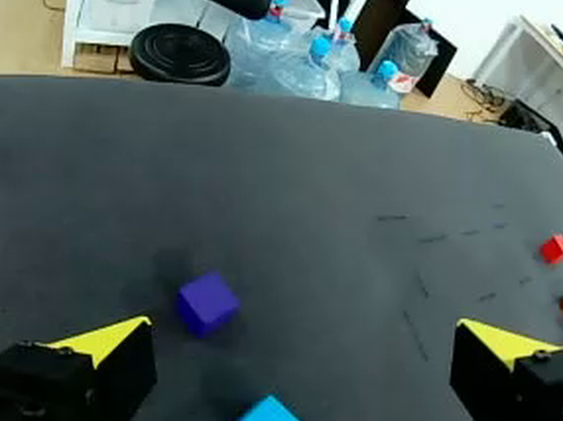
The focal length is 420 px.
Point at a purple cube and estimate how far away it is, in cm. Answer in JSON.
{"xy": [207, 301], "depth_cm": 25.7}
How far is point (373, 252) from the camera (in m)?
0.390
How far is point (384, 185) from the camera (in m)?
0.467
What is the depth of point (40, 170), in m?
0.293
